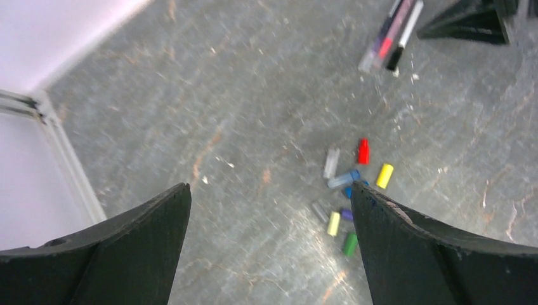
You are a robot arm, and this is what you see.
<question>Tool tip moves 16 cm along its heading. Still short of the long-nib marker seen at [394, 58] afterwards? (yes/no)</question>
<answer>yes</answer>
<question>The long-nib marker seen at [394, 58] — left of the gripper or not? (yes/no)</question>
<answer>no</answer>
